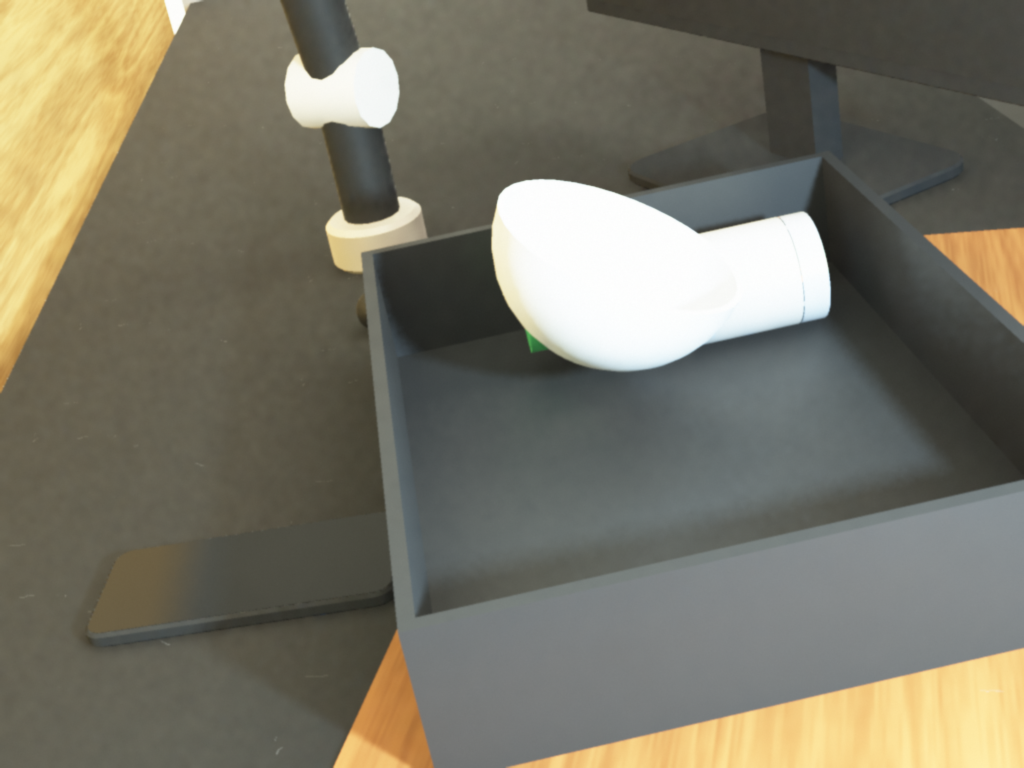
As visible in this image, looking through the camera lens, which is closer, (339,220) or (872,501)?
(872,501)

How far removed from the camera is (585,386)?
83.9cm

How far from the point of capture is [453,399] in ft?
2.804

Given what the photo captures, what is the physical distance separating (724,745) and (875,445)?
0.731 ft

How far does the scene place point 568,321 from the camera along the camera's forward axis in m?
0.711

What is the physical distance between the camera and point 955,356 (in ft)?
2.418

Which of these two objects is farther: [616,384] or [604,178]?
[604,178]

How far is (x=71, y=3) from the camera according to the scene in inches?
62.51

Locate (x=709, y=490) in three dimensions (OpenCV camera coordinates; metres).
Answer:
(0.098, 0.053, 0.718)

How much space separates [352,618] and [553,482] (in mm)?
133

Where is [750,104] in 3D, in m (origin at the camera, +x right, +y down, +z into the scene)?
(0.208, -0.244, 1.258)

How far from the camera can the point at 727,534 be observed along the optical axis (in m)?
0.682

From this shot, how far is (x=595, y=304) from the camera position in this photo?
0.700 m

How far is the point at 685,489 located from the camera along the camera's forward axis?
2.371ft

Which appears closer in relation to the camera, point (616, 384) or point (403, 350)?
point (616, 384)

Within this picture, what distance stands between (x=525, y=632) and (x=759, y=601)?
91 millimetres

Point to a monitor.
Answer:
[808,87]

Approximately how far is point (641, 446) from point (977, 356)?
0.580 ft
